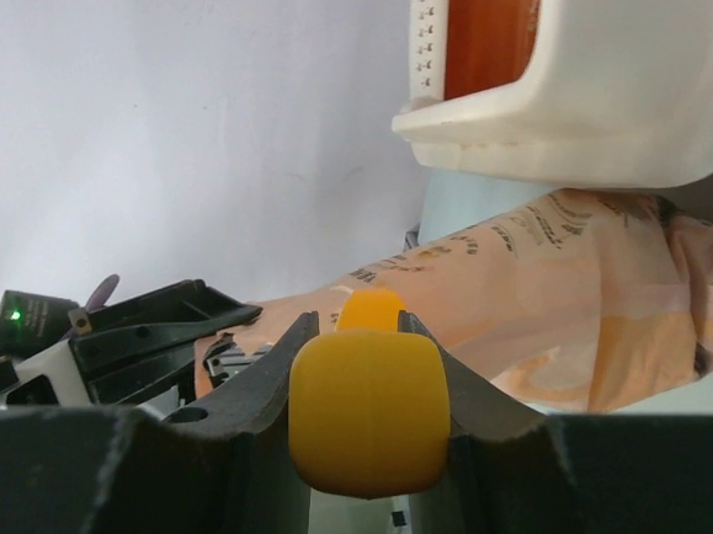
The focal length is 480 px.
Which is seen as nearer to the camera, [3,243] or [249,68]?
[249,68]

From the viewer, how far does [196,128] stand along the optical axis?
28.65 inches

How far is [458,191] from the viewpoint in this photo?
26.30 inches

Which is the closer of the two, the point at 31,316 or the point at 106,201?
the point at 31,316

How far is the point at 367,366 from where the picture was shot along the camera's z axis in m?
0.073

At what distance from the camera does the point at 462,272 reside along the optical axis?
233mm

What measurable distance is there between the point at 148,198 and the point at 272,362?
0.768 meters

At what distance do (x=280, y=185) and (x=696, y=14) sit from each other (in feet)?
2.282

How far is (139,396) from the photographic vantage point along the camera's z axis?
13.35 inches

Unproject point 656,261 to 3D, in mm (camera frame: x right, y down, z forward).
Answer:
(162, -3, 254)

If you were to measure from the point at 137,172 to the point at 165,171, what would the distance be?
0.043 m

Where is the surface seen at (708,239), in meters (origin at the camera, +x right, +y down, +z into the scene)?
(0.194, -0.015, 0.260)

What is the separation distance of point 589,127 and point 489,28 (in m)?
0.329

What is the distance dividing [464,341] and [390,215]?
0.666 metres

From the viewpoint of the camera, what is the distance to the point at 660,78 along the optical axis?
167 millimetres

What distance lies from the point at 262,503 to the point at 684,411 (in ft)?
1.105

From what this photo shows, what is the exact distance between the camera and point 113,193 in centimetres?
76.9

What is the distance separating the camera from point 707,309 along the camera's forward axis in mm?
246

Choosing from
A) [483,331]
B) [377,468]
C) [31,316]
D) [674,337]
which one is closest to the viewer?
[377,468]

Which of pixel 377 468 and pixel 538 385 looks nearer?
pixel 377 468

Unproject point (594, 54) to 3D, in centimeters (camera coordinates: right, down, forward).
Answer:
(8.1, -7.2, 16.0)

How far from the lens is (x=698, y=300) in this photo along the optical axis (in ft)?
0.819

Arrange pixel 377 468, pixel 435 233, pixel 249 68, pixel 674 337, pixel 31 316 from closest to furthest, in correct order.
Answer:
pixel 377 468
pixel 674 337
pixel 31 316
pixel 249 68
pixel 435 233
